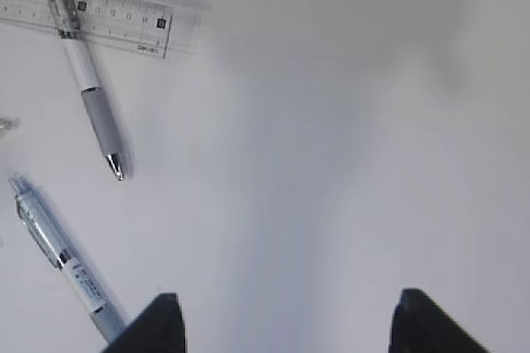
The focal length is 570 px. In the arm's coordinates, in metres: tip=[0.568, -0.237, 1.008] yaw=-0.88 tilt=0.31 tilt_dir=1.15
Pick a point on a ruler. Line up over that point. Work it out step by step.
Ruler: pixel (121, 18)
Going straight down, the gripper lands at: (328, 175)
Error right in the image ≈ -0.116 m
Error up in the image ≈ 0.088 m
Image right, in the arm's axes = (cos(yaw), sin(yaw)) = (cos(-0.88), sin(-0.88)) = (0.637, -0.771)
Image up, in the arm's axes = (-sin(yaw), cos(yaw)) = (0.771, 0.637)
Move = error right × image right + error up × image up = -0.116 × (0.637, -0.771) + 0.088 × (0.771, 0.637) = (-0.006, 0.145) m
New position = tip + move = (0.568, -0.237) + (-0.006, 0.145) = (0.562, -0.092) m
Length of the move = √((-0.006)² + 0.145²) = 0.145 m
Lined up to begin with (within 0.02 m)? 0.145 ≥ 0.02, so no
